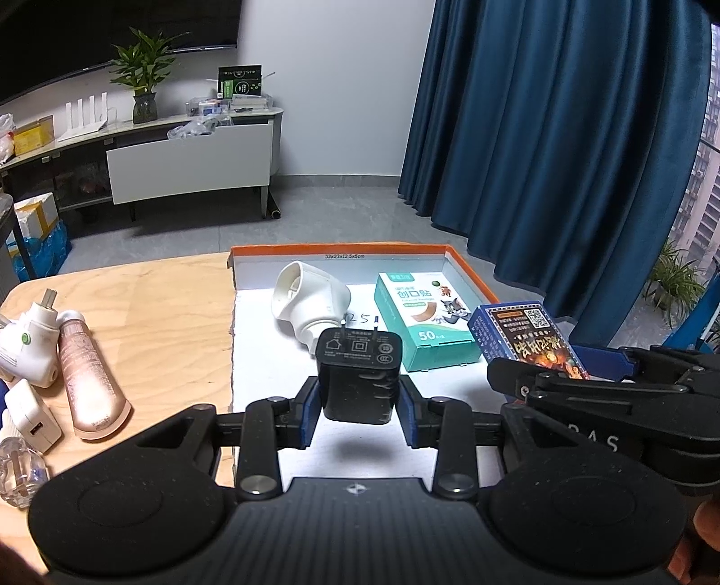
Which has the larger distance to the camera, the black charger located at column 357, row 375 or the desk located at column 157, row 315?
Probably the desk.
From this vantage point, how far off is point column 249, row 313?
Close to 0.30 meters.
Tell me the distance from the viewpoint to point column 419, row 225.
I'd say 1.49 meters.
In this picture, how far from the camera is point column 402, row 33?
Roughly 1.23 meters.
Where along the depth axis is point column 346, row 153, counting from the camera?
1.63 meters or so.
Need depth of point column 582, row 384 from the camera.
Somewhere near 0.11 meters.
How far does point column 427, row 193 lie from the point of view of this shot?
About 1.51 meters.
What's the depth of point column 366, row 211 in this frame?
It's 1.52 meters away.
